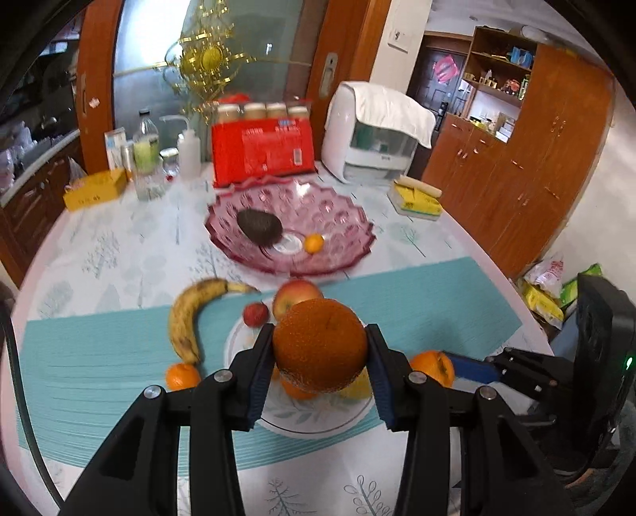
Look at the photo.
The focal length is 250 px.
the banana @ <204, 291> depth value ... 30 cm
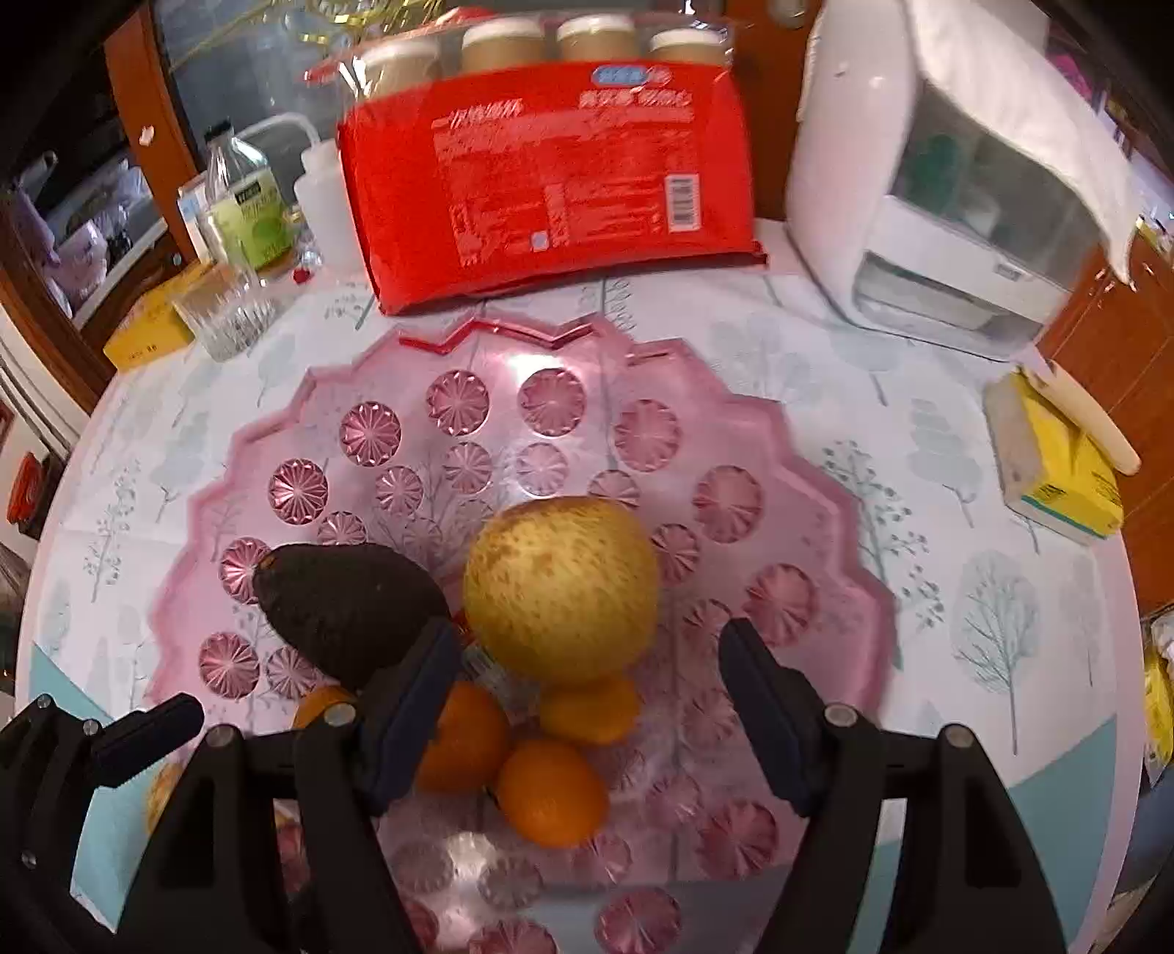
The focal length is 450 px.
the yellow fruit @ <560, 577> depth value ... 12 cm
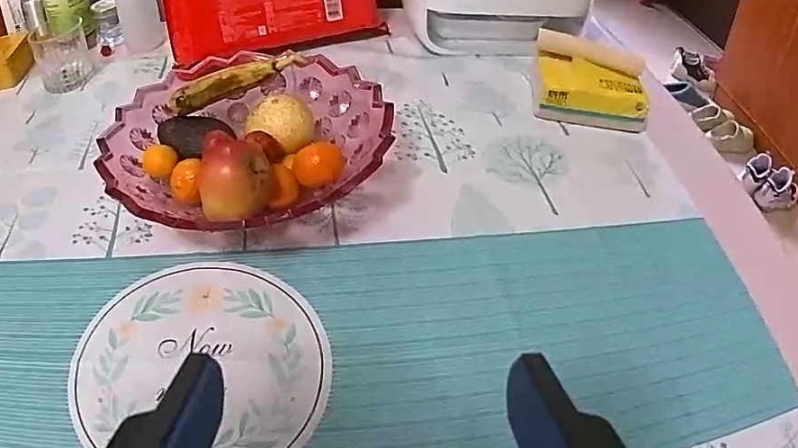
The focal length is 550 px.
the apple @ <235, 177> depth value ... 41 cm
